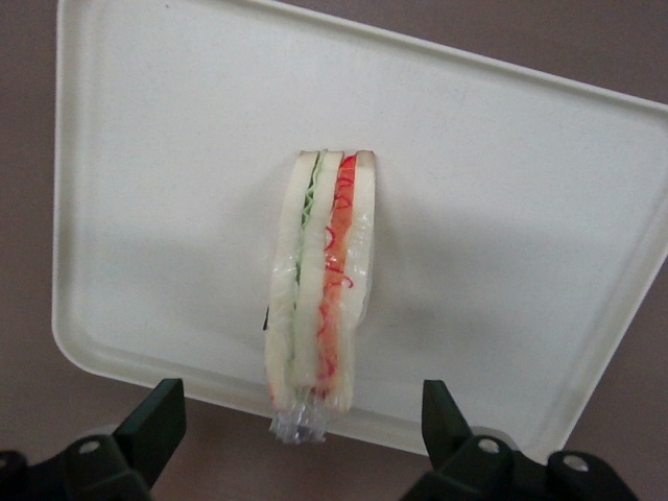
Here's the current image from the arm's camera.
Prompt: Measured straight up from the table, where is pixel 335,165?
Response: ~16 millimeters.

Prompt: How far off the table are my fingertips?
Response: ~117 millimeters.

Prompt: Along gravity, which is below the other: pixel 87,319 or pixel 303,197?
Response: Pixel 87,319.

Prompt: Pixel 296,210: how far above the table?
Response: ~48 millimeters.

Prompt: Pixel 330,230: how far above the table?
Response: ~56 millimeters.

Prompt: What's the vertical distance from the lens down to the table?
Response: ~256 millimeters.

